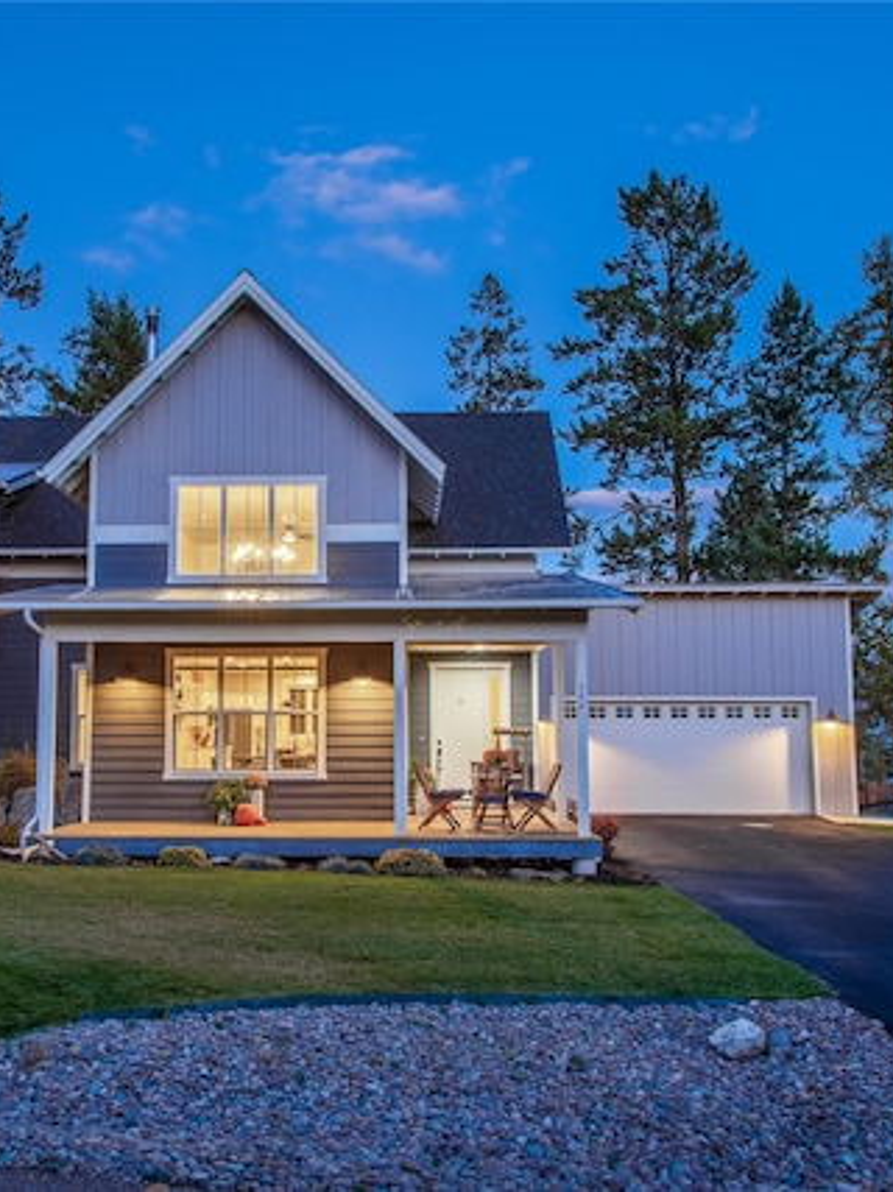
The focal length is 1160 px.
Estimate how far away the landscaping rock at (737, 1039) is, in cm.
652.0
